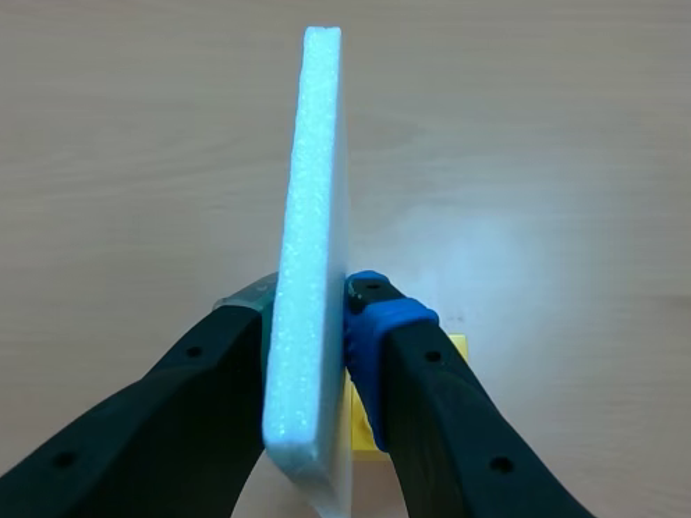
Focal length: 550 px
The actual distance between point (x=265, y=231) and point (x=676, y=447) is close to 6.8 in.
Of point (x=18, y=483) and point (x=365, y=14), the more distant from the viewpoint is point (x=365, y=14).
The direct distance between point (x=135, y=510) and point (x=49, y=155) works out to 8.3 in.
